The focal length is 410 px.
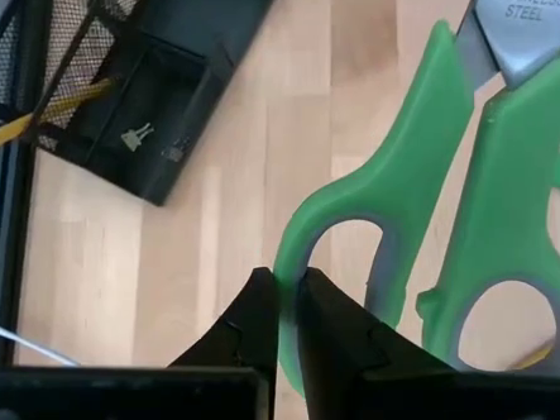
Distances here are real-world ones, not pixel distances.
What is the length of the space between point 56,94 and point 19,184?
118mm

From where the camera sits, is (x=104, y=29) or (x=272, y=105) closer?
(x=104, y=29)

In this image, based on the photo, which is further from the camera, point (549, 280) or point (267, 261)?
point (267, 261)

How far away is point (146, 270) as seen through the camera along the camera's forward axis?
0.29m

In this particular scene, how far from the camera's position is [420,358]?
6.2cm

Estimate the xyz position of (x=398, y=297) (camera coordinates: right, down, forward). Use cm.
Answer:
(2.9, 2.1, 10.2)

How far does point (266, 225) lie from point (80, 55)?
0.16 metres

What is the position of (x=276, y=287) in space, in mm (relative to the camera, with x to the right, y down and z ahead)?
(-1, 17, 91)

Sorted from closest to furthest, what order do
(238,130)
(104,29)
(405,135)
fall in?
(405,135) < (104,29) < (238,130)

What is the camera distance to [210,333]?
0.220 ft

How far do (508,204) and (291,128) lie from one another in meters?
0.22

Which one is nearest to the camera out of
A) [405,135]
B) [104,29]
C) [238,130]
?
[405,135]

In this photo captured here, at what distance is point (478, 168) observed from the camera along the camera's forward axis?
0.292 feet

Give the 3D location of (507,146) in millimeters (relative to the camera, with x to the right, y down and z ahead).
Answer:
(46, -13, 86)

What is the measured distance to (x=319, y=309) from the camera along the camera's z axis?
79mm

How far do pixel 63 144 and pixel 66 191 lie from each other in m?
0.05

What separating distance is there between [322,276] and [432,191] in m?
0.03

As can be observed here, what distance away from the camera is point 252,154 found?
302mm

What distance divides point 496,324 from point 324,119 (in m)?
0.18

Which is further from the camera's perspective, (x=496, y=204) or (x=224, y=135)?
(x=224, y=135)

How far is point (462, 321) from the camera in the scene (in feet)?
0.33

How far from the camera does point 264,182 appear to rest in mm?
298

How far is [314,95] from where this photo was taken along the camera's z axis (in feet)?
1.00
